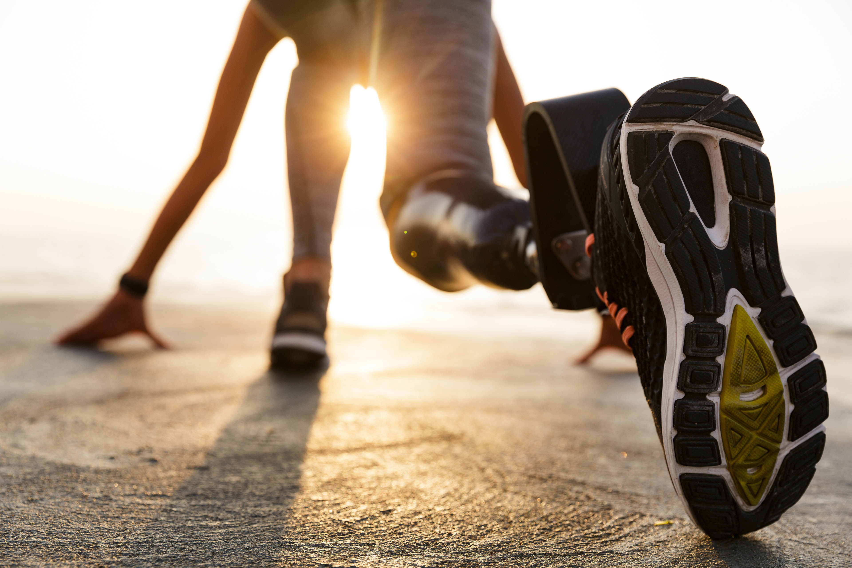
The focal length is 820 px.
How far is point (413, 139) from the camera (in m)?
0.75
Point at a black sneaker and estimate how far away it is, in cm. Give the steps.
Pixel: (708, 303)
Edge pixels: (660, 85), (759, 525)
Span in pixels = √((759 − 660)² + (525 − 85)²) = 451 px
Real span ≈ 26.6 cm
Distance = focal length × real span / span in pixels = 820 × 26.6 / 451 = 48.4 cm
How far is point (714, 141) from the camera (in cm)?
48.4
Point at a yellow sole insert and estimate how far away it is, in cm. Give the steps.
Pixel: (750, 409)
Edge pixels: (741, 306), (755, 504)
Span in pixels = √((755 − 741)² + (504 − 306)²) = 198 px
Real span ≈ 11.5 cm
Distance = focal length × real span / span in pixels = 820 × 11.5 / 198 = 47.6 cm
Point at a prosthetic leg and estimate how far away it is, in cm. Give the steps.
Pixel: (508, 225)
Edge pixels: (419, 278), (629, 107)
Span in pixels = √((629 − 419)² + (278 − 107)²) = 271 px
Real span ≈ 21.0 cm
Distance = focal length × real span / span in pixels = 820 × 21.0 / 271 = 63.5 cm
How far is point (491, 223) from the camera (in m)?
0.64
